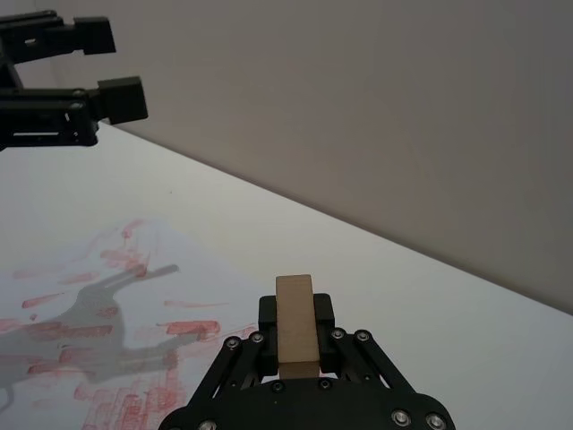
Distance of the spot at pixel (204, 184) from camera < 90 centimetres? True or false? True
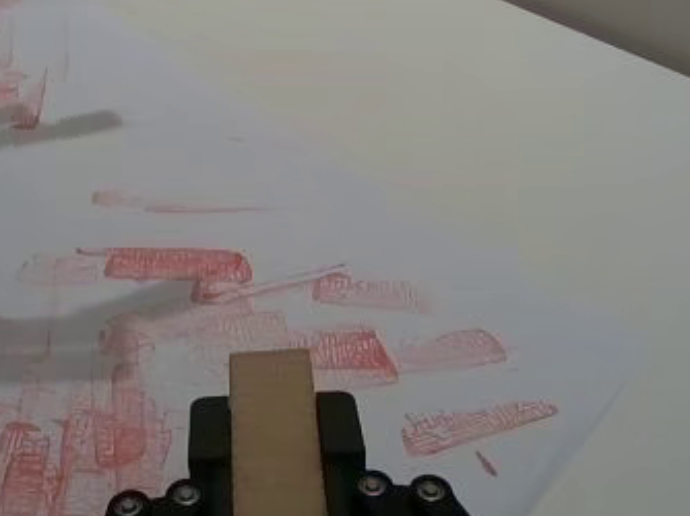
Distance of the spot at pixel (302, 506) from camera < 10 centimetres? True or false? False
